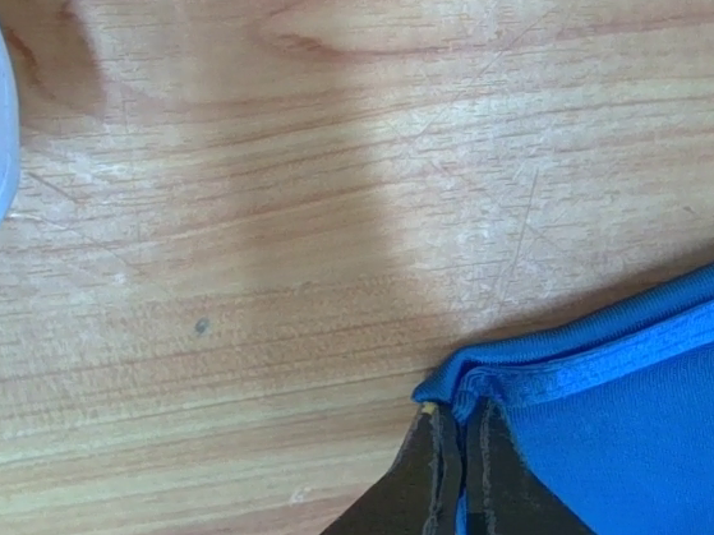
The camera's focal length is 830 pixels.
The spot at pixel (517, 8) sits 126 millimeters from the camera.
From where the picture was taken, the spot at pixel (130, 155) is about 129 millimeters away.
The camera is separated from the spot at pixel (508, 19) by 126 millimeters.
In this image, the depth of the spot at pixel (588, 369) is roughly 146 millimeters.
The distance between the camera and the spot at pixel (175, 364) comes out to 142 millimeters.
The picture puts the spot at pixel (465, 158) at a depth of 134 millimeters.
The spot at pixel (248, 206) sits 133 millimeters from the camera.
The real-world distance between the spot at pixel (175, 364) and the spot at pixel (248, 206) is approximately 30 millimeters.
